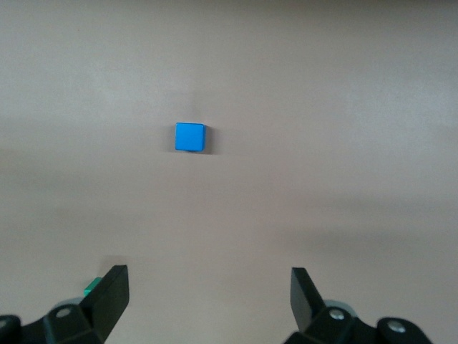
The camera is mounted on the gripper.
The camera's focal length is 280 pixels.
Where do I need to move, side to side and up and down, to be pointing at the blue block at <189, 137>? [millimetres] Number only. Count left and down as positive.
+58, -85
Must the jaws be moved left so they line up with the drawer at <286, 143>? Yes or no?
No drawer visible.
